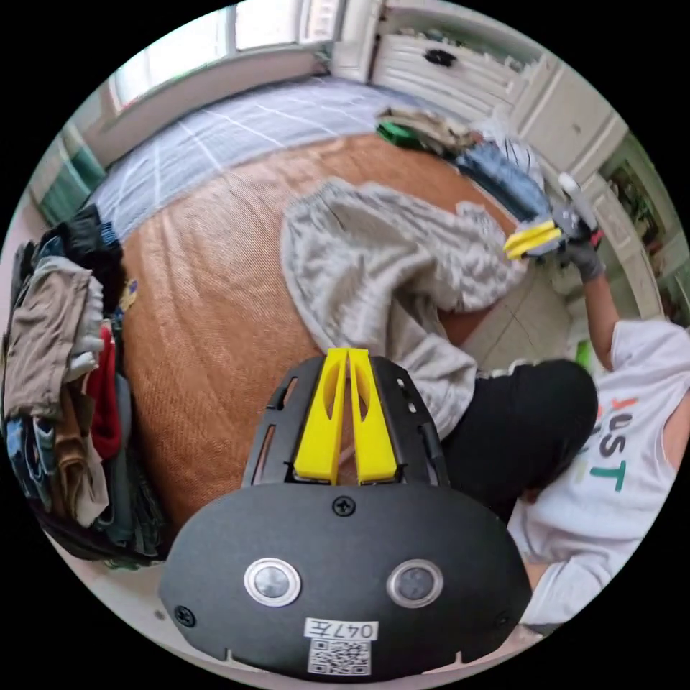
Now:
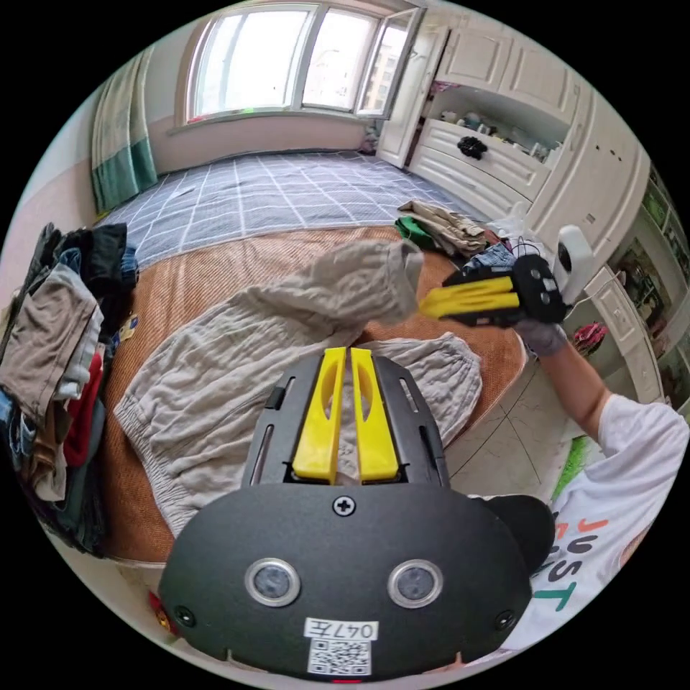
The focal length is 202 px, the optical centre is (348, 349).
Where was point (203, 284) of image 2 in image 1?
[195, 223]
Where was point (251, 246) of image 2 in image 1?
[233, 176]
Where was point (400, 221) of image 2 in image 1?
[382, 127]
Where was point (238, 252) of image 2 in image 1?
[222, 185]
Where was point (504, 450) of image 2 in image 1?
[515, 346]
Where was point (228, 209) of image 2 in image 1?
[193, 157]
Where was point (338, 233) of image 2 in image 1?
[320, 146]
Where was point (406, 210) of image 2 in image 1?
[384, 115]
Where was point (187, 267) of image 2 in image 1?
[171, 216]
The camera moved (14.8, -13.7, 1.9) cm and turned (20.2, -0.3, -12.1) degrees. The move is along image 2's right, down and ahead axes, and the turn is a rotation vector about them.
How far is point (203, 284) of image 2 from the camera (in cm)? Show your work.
Same point in image 1: (195, 223)
Lens distortion: too large to triangulate
Estimated depth ≈ 91.8 cm
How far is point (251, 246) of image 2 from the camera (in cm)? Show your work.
Same point in image 1: (233, 176)
Lens distortion: too large to triangulate
Estimated depth ≈ 114.5 cm
